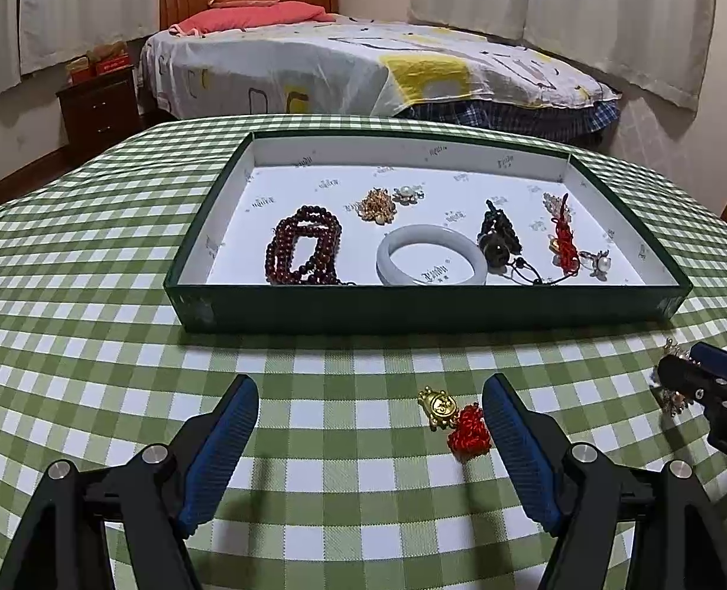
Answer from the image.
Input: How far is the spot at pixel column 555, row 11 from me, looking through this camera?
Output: ~115.6 cm
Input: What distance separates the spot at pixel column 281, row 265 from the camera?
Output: ~21.4 cm
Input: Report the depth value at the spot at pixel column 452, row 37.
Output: ~126.3 cm
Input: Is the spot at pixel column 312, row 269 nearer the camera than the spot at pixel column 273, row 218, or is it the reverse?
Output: The spot at pixel column 312, row 269
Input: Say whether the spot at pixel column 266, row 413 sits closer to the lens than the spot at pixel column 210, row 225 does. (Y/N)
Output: Y
